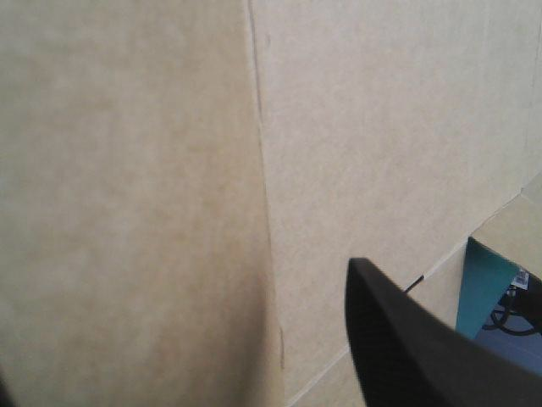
**Question:** Guess how far the spot at (75, 212) is from the lens. Measure in cm. Number only.
**Answer:** 9.2

**Question:** How far from the camera would you say the spot at (150, 171) is? Measure in cm. Number only.
**Answer:** 10.3

**Question:** Which is closer: the spot at (513, 114), the spot at (59, 69)?
**Answer:** spot at (59, 69)

**Question:** Please verify whether the lens is less than 7 cm from the spot at (47, 189). (yes/no)
**Answer:** No.

**Question:** 6 cm: is the spot at (116, 122) farther than that from the camera? (yes/no)
**Answer:** Yes.

**Question:** please estimate depth for the spot at (51, 57)
Measure in cm. Number only.
**Answer:** 8.4

**Question:** Measure how far the spot at (150, 171) and the spot at (513, 114) are from each other. Measure in cm. Number only.
**Answer:** 31.1

